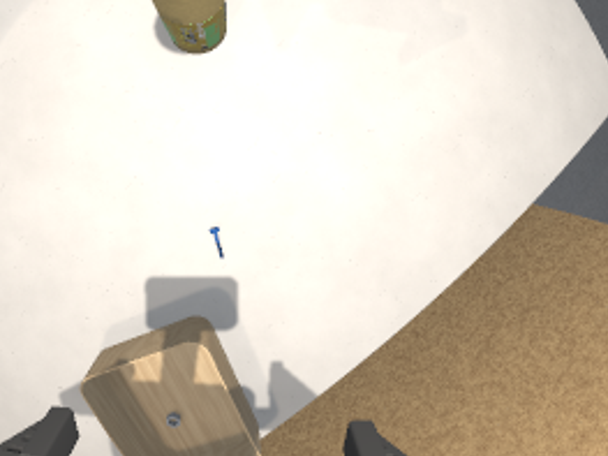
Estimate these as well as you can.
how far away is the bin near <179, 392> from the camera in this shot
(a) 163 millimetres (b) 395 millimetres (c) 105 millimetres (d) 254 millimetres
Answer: b
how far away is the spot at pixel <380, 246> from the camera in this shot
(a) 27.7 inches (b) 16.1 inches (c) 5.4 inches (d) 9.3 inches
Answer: b
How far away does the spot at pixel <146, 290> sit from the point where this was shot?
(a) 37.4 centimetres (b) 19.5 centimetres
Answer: a
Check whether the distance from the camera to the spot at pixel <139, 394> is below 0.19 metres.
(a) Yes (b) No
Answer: b
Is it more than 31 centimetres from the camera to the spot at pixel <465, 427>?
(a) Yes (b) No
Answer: a
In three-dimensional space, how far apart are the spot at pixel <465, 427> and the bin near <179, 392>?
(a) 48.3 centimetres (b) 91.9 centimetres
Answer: a
